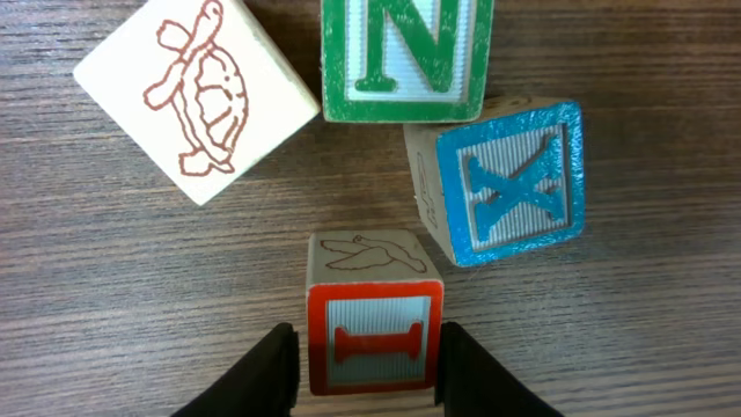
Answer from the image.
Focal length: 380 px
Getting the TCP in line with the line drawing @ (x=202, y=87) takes 1.1 inches to the left and 2.5 inches up.
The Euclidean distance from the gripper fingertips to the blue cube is 2.1 inches.
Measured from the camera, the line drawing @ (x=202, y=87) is 2.5 inches away.
